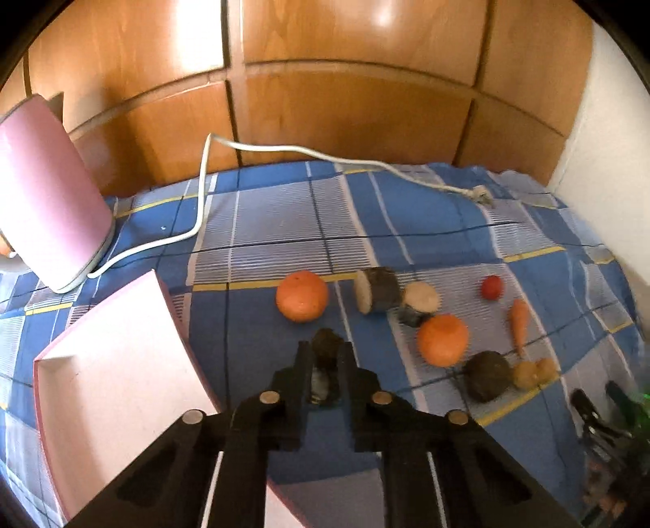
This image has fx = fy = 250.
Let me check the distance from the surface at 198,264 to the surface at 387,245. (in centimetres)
Looks like 19.1 cm.
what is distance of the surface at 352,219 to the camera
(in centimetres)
It's roughly 27.1 cm from the lens.
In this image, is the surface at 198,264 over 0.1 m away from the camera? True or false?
True.
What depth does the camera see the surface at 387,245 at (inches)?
Around 9.8 in.
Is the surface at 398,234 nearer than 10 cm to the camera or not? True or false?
False.
